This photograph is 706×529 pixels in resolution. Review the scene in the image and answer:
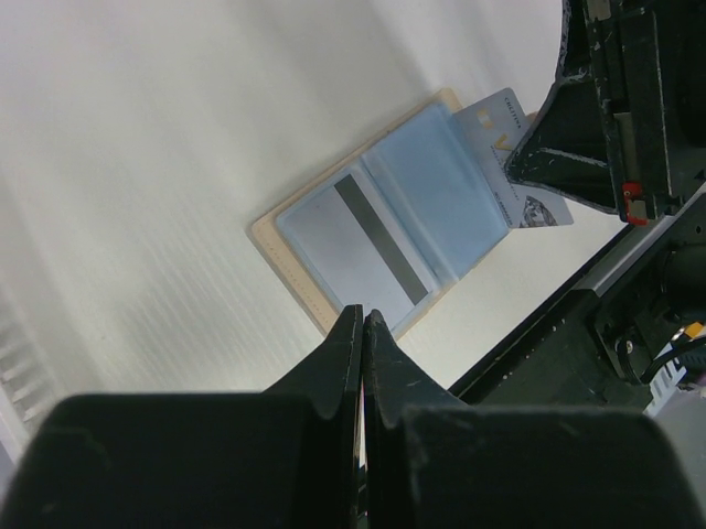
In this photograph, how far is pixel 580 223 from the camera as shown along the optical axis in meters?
0.33

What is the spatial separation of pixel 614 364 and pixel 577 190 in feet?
0.60

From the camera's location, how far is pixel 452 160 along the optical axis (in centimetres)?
27.1

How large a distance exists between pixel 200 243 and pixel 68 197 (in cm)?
6.0

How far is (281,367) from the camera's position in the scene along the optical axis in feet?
0.76

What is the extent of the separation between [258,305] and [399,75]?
0.16m

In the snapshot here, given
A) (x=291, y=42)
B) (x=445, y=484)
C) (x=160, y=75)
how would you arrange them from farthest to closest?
(x=291, y=42) → (x=160, y=75) → (x=445, y=484)

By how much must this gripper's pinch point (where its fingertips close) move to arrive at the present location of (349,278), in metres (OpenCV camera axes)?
(-0.006, -0.012, 0.093)

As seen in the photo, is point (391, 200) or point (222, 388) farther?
point (391, 200)

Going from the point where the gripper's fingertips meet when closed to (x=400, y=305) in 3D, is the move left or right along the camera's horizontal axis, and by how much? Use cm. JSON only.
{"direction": "right", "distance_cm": 2.4}

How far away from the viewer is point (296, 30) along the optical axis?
0.773ft

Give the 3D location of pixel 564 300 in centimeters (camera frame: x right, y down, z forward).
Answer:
(15.3, 2.6, 32.0)

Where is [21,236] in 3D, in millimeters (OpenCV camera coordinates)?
(-147, -13, 186)

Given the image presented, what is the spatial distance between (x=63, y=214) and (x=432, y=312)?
203mm

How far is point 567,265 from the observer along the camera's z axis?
32.0 centimetres

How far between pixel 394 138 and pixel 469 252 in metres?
0.09

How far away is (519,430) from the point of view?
0.03 meters

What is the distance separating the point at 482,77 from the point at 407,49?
0.06m

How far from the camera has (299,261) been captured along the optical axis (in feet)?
0.76

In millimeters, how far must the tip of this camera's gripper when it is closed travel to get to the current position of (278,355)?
98

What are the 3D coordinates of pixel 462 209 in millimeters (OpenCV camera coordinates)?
(66, -35, 273)

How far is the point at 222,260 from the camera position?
0.22m

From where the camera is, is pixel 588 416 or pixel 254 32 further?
pixel 254 32

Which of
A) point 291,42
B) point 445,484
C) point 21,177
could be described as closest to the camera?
point 445,484

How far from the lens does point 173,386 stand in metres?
0.21

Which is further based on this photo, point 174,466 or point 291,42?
point 291,42

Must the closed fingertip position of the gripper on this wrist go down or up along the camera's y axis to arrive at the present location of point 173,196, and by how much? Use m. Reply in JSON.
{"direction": "up", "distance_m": 0.053}
